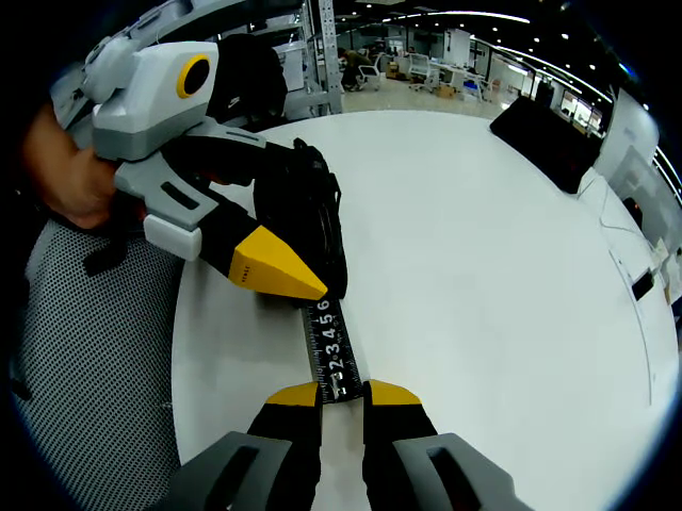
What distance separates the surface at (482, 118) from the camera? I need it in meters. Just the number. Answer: 0.390
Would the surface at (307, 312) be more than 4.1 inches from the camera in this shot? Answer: Yep.
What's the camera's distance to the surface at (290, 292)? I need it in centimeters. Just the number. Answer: 11.3
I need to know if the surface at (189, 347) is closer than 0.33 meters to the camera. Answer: Yep.
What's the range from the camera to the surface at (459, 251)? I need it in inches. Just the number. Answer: 7.1
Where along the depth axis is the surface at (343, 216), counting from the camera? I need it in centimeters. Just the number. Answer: 21.0
